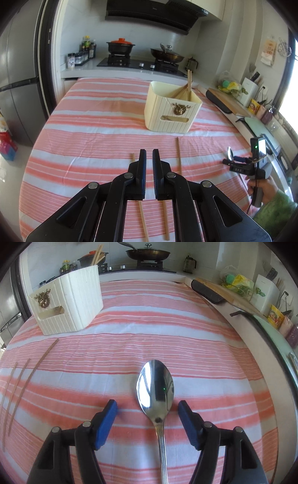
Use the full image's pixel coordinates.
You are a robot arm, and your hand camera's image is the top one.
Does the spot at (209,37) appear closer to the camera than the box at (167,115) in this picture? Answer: no
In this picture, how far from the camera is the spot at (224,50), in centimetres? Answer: 72.5 cm
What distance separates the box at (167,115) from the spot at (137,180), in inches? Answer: 11.0 in
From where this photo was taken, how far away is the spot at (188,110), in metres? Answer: 0.327 m
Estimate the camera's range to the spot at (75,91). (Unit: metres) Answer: 0.473 m
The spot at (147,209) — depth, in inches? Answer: 7.3 in
